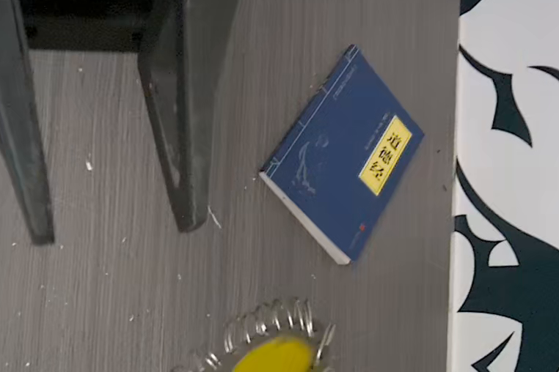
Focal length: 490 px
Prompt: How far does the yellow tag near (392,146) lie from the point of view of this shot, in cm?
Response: It's about 54.8 centimetres away.

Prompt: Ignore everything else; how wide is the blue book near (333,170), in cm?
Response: Maybe 13.2 centimetres.

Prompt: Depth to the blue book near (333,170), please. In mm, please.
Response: About 507 millimetres.

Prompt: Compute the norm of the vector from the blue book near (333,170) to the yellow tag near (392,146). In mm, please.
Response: My estimate is 89 millimetres.

